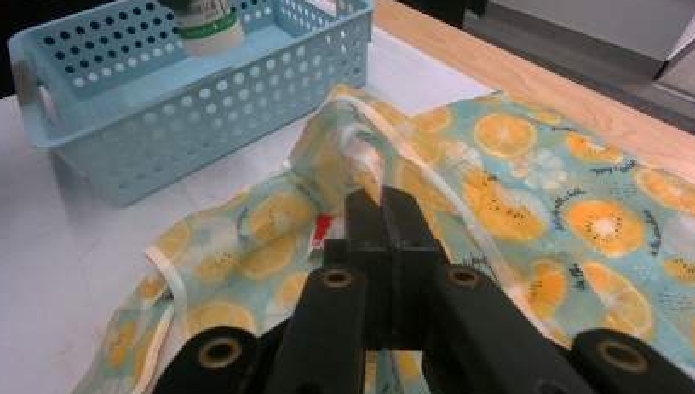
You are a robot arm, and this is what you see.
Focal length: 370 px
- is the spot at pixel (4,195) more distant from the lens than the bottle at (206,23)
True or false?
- True
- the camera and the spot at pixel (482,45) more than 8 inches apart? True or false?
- True
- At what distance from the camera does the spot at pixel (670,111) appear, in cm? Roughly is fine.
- The spot at pixel (670,111) sits about 127 centimetres away.
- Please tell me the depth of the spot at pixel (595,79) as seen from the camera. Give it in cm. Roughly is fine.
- 140 centimetres, roughly.
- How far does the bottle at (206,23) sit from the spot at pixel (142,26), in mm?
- Best guess: 267 millimetres.
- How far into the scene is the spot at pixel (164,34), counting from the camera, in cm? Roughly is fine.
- Depth: 43 centimetres.
